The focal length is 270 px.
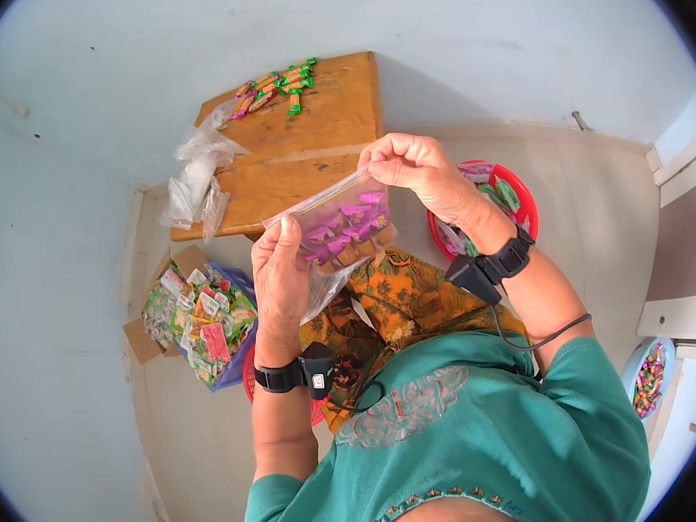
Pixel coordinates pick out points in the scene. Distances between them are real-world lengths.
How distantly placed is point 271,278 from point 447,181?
0.195 meters

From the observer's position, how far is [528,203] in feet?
2.288

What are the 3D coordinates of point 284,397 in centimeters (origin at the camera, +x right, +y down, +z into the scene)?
(-7.7, 17.2, 29.7)

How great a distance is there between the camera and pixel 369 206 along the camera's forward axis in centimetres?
29.2

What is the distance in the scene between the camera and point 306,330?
0.467 metres

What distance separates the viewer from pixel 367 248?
33.8cm

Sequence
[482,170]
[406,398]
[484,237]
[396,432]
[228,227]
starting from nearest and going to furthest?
1. [396,432]
2. [484,237]
3. [406,398]
4. [228,227]
5. [482,170]

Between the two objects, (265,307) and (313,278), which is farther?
(313,278)

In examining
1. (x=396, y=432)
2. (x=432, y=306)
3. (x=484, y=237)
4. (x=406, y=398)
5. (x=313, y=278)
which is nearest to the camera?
(x=396, y=432)

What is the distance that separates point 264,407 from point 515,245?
0.356 m

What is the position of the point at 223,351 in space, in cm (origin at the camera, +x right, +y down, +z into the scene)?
(-42.0, 31.2, 80.7)

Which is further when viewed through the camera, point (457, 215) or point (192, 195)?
point (192, 195)

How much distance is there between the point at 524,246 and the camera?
245 millimetres

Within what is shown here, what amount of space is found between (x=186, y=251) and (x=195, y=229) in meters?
0.538

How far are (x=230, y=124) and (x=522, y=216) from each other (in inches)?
36.49

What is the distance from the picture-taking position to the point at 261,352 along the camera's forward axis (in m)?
0.287

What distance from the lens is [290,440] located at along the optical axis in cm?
30.3

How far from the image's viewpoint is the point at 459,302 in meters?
0.424

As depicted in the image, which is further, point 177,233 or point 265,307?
point 177,233

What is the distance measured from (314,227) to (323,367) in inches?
6.21

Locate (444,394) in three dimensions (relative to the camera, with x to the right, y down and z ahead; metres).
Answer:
(0.106, 0.144, 0.251)

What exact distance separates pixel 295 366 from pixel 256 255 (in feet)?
0.463

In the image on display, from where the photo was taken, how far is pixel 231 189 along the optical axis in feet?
1.933
